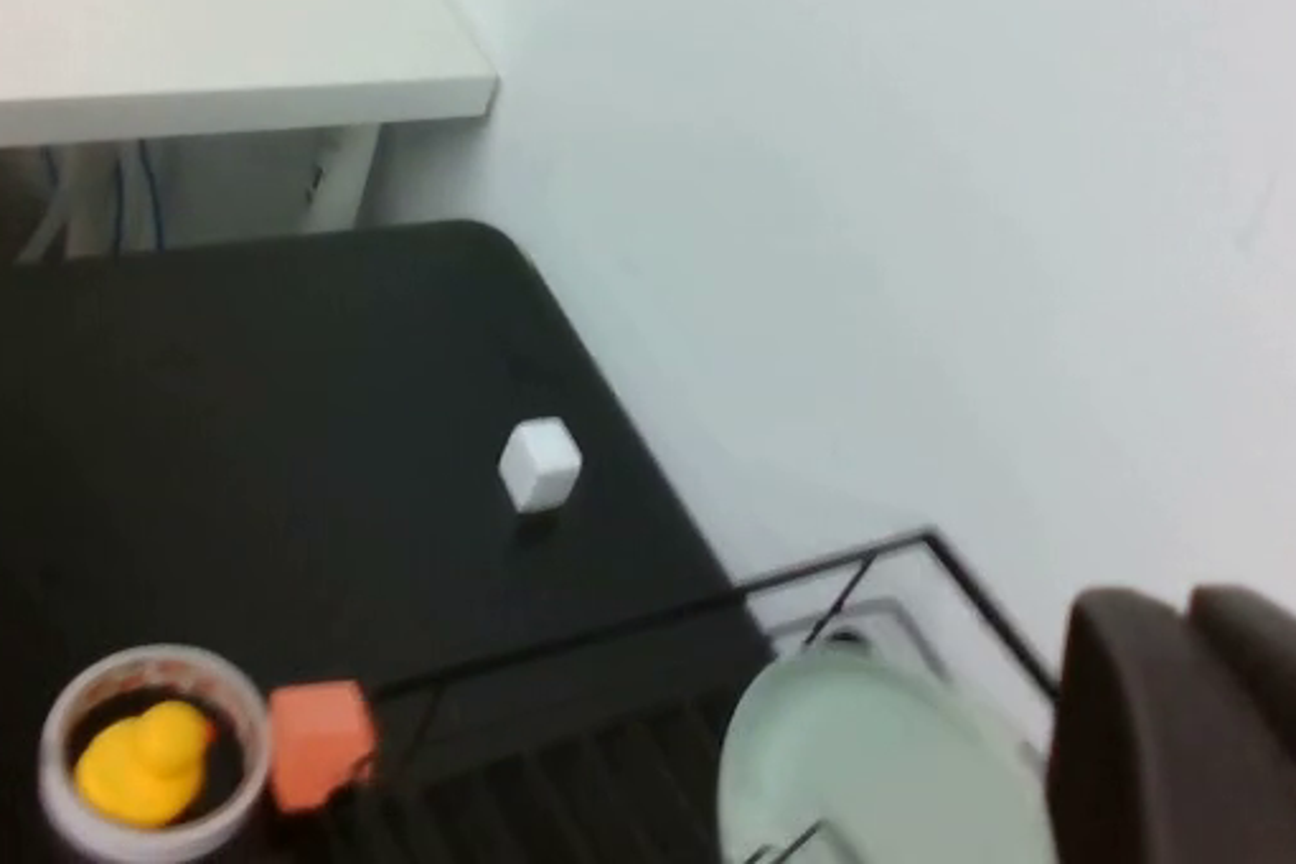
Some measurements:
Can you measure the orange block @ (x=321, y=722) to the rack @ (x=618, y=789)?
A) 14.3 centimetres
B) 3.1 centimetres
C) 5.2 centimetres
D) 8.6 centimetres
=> A) 14.3 centimetres
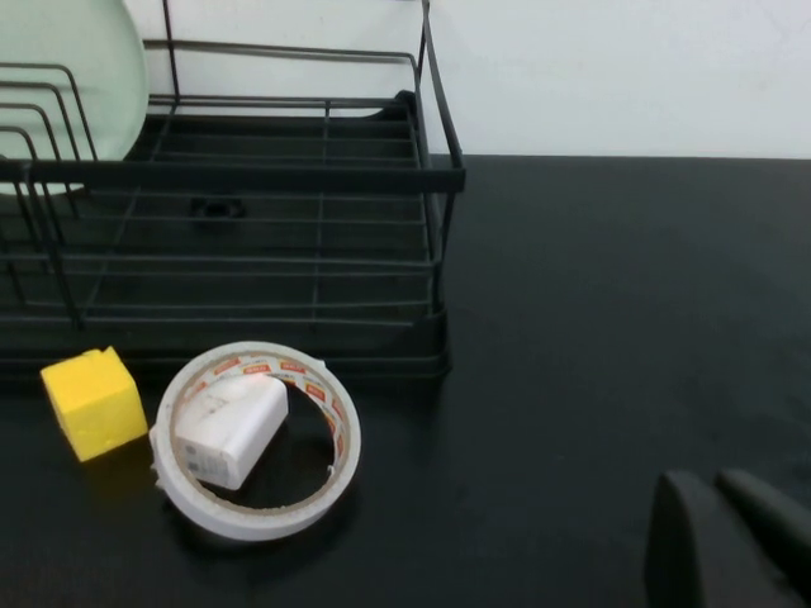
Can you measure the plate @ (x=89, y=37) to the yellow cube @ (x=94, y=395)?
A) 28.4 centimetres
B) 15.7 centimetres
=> A) 28.4 centimetres
